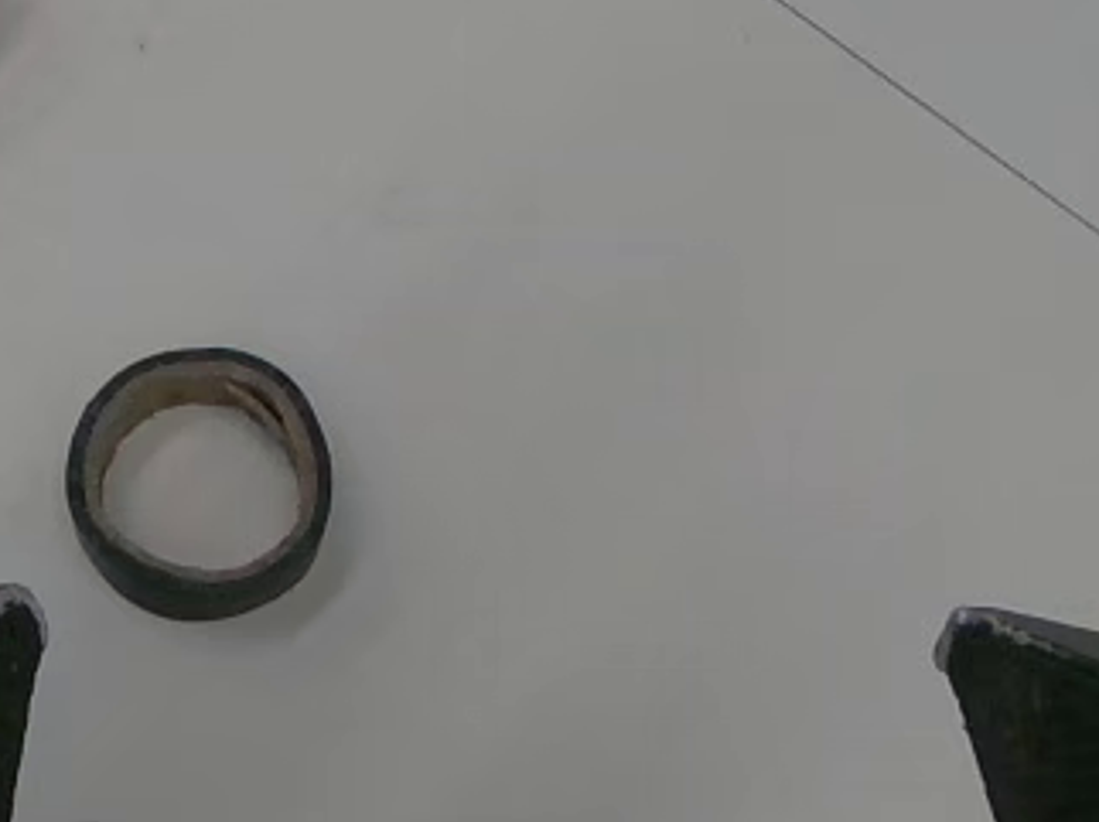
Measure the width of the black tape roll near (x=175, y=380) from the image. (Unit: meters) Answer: 0.039 meters
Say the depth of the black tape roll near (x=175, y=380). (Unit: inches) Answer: 8.4 inches
